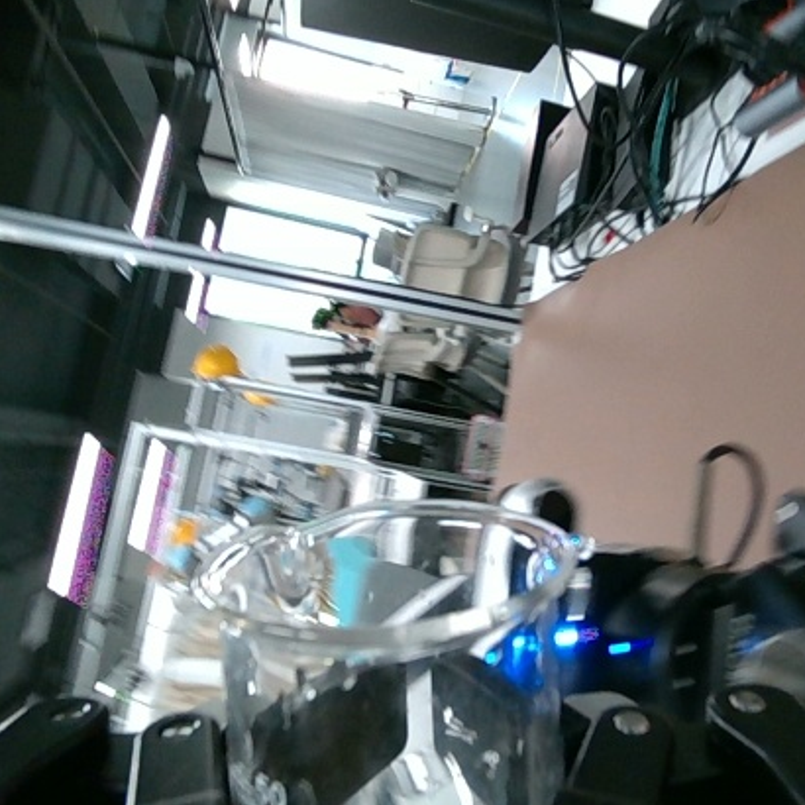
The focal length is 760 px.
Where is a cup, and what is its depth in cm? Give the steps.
Location: (393, 697)
Edge pixels: (226, 670), (556, 670)
Span in the image = 556 - 226 = 330 px
Real span ≈ 4.3 cm
Depth = focal length × real span / span in the image = 760 × 4.3 / 330 = 9.9 cm
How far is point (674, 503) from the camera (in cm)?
70.2
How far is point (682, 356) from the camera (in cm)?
74.0
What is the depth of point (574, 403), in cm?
102.7
